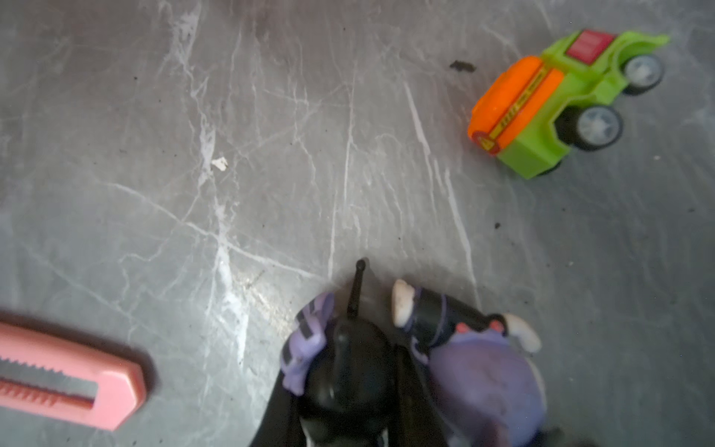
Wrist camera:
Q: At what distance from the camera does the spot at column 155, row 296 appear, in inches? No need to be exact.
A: 5 inches
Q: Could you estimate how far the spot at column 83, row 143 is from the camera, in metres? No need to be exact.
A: 0.13 metres
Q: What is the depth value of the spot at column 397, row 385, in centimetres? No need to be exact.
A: 7 centimetres
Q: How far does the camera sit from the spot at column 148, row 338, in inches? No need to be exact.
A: 4 inches
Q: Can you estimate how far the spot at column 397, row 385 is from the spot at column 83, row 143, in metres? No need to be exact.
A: 0.18 metres
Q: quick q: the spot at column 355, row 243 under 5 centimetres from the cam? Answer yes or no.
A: No
